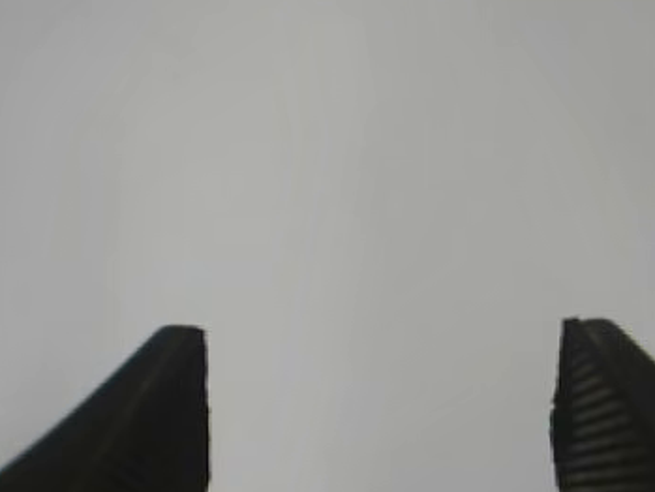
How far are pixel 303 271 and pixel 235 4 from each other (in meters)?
0.166

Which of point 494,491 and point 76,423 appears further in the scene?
point 494,491

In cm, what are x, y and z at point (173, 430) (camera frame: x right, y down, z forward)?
(-1.7, 2.0, 10.3)

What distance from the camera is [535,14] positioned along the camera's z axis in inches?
18.47

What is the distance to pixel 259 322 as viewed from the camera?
37.8cm

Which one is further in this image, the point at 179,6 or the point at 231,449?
the point at 179,6

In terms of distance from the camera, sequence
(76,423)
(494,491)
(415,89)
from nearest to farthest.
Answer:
1. (76,423)
2. (494,491)
3. (415,89)

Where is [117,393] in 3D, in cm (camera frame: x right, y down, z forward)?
(-2.2, 1.5, 10.0)

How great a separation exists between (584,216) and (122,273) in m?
0.201

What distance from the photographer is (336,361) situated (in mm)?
370

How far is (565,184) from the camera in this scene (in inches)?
16.23

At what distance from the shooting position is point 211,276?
1.286ft

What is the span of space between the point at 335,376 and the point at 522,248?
0.328 feet

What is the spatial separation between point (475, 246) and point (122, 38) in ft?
0.682

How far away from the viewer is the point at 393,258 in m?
0.394

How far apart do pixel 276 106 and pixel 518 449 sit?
0.197 metres

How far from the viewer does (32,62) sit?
17.86 inches

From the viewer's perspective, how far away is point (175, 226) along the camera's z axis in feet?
1.332

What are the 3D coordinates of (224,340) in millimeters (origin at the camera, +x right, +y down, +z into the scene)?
(-41, 37, 372)

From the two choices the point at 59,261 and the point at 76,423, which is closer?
the point at 76,423

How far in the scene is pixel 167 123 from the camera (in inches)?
17.23

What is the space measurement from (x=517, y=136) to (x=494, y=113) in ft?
0.054

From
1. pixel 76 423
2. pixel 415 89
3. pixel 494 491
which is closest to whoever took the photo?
pixel 76 423
